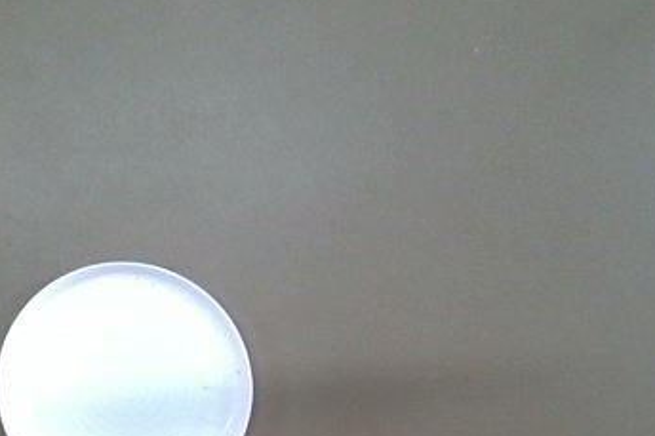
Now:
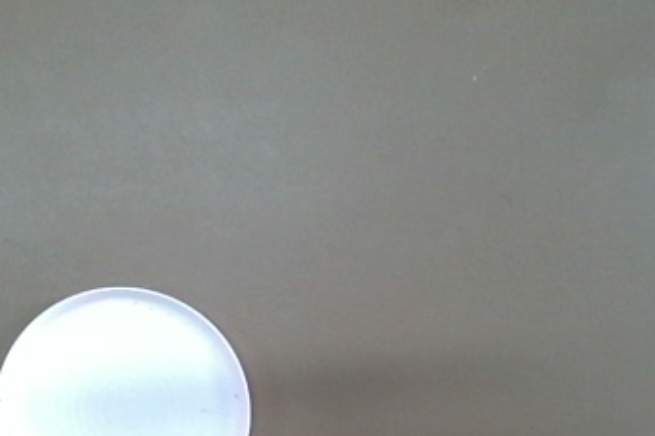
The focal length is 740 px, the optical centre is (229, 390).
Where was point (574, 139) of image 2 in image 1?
[578, 111]
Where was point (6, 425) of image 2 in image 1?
[7, 402]
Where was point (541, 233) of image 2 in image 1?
[545, 206]
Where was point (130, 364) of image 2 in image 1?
[132, 341]
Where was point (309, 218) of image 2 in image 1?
[311, 192]
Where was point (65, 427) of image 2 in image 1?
[67, 404]
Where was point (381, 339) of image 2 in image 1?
[384, 315]
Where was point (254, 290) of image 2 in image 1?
[255, 265]
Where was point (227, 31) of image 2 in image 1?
[227, 4]
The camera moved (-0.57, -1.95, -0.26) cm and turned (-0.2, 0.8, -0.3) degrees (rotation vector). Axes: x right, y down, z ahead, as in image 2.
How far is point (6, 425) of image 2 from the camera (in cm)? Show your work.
Same point in image 1: (7, 402)
Lens distortion: small
Corrected for the turn = (7, 402) rotated by (0.2, -0.8, 0.3) degrees = (-4, 398)
Disparity in y = 398 − 425 = -27 px
Pixels from centre = 398 − 390 = 8 px
Depth = (focal length × move down − pixels from centre × move ahead) / disparity = (740 × (-1.95) − 8 × (-0.26)) / (-27) = (-1443 − (-2.08)) / (-27) = -1440.92 / (-27) = 53.4 cm
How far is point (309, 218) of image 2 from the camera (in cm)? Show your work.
Same point in image 1: (311, 192)
Lens distortion: small
Corrected for the turn = (311, 192) rotated by (0.2, -0.8, 0.3) degrees = (302, 190)
Disparity in y = 190 − 218 = -28 px
Pixels from centre = 190 − 390 = -200 px
Depth = (focal length × move down − pixels from centre × move ahead) / disparity = (740 × (-1.95) − (-200) × (-0.26)) / (-28) = (-1443 − 52) / (-28) = -1495 / (-28) = 53.4 cm
